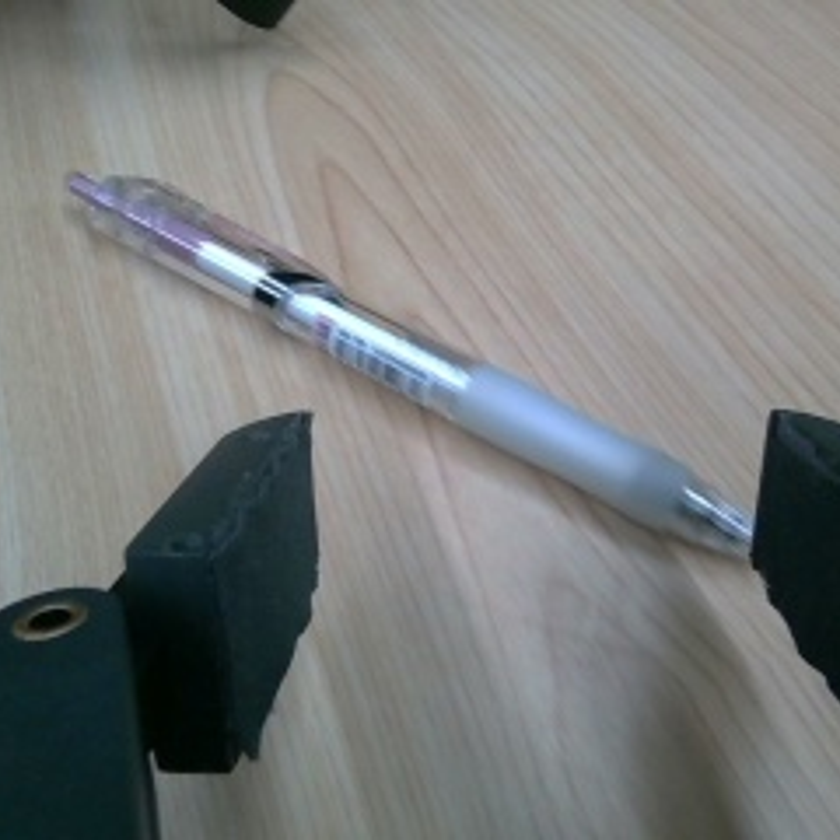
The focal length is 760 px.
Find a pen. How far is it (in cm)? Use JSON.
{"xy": [145, 215], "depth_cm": 14.7}
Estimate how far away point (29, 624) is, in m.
0.063
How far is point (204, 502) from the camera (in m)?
0.072
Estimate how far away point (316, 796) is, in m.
0.098
